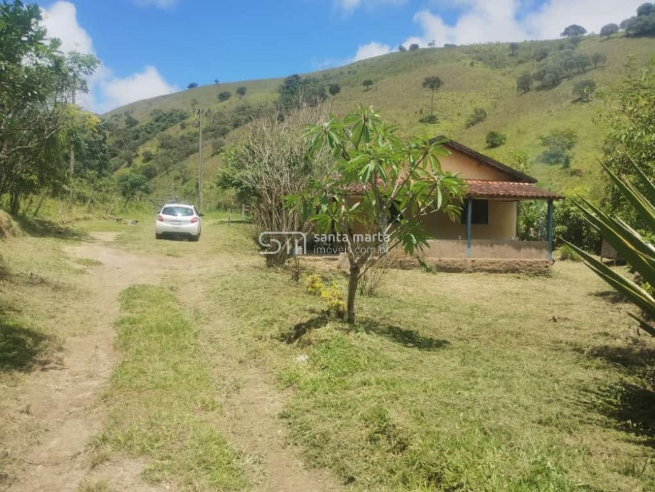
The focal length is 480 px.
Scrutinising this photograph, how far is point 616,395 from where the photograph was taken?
4602 millimetres

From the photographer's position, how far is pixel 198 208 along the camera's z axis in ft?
118

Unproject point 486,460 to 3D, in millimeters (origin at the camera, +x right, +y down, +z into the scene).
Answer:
(1050, 1418, 3141)

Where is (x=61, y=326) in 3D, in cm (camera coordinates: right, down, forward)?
(-345, 104, 616)

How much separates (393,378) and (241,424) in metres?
1.54

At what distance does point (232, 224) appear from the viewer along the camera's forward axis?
2545 cm

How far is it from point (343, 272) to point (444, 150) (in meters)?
7.11

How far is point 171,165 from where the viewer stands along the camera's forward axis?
57.1m

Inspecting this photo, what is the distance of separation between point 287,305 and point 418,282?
5.34 metres

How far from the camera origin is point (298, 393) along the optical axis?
4719 millimetres

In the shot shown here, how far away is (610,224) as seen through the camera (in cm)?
346

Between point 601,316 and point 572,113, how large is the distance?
131 ft

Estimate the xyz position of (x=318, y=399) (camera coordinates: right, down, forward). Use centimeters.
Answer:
(-8, 144, 446)

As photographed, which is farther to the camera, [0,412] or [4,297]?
[4,297]

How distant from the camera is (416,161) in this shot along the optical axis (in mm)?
6027

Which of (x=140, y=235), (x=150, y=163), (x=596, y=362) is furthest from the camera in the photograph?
(x=150, y=163)

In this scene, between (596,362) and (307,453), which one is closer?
(307,453)

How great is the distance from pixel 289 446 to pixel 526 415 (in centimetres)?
196

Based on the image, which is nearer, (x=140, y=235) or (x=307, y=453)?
(x=307, y=453)

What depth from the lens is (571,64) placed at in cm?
5622

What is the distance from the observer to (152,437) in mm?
3730

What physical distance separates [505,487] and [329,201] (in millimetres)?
4365

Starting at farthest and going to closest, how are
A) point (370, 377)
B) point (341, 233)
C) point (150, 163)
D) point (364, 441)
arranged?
point (150, 163), point (341, 233), point (370, 377), point (364, 441)
